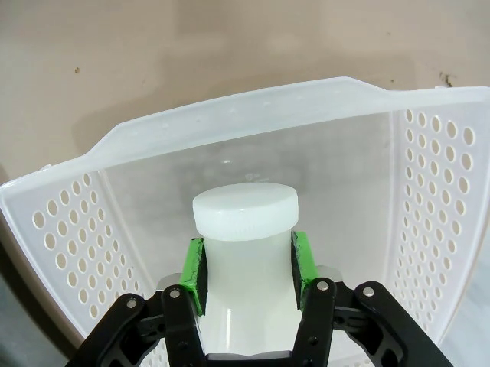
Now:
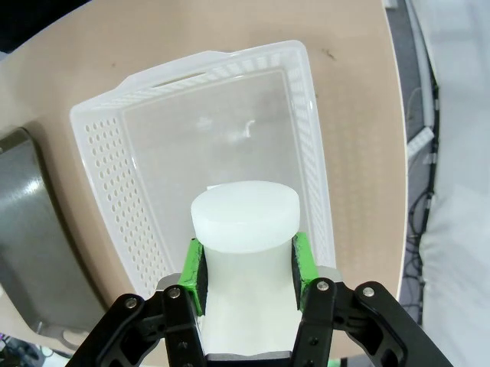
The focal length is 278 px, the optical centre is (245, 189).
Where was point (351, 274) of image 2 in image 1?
hidden
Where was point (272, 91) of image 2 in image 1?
[370, 132]
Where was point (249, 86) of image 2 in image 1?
[336, 121]
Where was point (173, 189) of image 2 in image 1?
hidden
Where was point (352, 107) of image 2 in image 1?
hidden
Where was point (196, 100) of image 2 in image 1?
[240, 142]
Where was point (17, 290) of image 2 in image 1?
out of view
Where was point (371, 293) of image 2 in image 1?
on the gripper
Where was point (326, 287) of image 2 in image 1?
on the gripper
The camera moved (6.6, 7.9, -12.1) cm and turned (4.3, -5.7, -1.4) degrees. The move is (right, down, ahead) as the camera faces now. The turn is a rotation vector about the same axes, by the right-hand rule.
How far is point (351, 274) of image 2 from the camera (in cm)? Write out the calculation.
In image 1: hidden, so can't triangulate
Depth ≈ 33.9 cm
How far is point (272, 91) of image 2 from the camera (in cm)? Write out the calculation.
In image 1: (370, 132)
Lens distortion: too large to triangulate
Depth ≈ 27.1 cm
